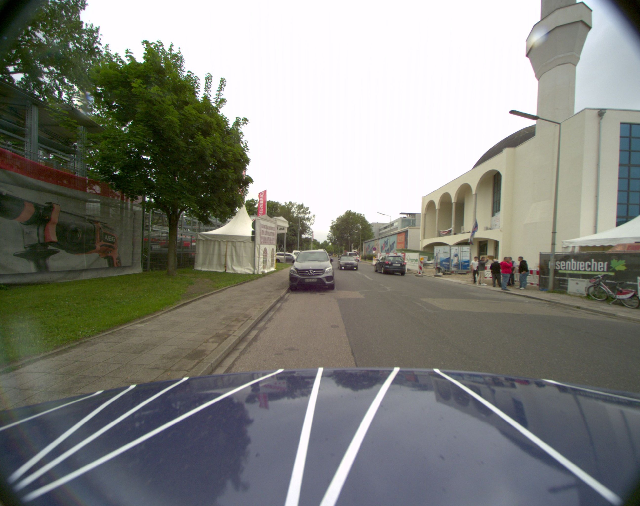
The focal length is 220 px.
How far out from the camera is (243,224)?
1503 cm

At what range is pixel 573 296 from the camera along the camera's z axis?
9961mm

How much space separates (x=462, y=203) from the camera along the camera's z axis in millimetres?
37696

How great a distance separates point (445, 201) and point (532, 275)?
94.7 feet

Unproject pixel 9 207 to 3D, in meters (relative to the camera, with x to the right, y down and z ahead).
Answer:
(-8.81, -1.36, 6.36)

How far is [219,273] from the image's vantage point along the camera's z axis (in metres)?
13.4

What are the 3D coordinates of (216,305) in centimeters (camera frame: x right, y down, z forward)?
(-311, 147, 667)

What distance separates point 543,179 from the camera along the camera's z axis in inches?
687

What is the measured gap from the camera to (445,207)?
37.7 m

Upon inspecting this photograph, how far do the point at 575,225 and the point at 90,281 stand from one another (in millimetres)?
27251

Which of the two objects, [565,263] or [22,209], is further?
[565,263]

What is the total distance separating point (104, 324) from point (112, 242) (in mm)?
6857

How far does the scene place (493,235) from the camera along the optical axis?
22.3m

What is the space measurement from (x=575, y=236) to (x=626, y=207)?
372 cm

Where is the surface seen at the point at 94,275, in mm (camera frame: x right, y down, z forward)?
(-8847, 791, 8753)

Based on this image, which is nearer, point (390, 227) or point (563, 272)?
point (563, 272)

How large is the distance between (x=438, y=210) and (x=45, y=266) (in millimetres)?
37824

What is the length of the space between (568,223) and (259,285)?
69.9 feet

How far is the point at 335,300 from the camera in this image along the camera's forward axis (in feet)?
26.3

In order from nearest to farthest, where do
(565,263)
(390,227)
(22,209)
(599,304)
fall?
(22,209)
(599,304)
(565,263)
(390,227)

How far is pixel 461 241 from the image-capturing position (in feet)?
98.5

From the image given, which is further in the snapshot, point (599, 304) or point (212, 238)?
point (212, 238)

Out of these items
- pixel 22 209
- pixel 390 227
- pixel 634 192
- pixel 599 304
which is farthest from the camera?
pixel 390 227
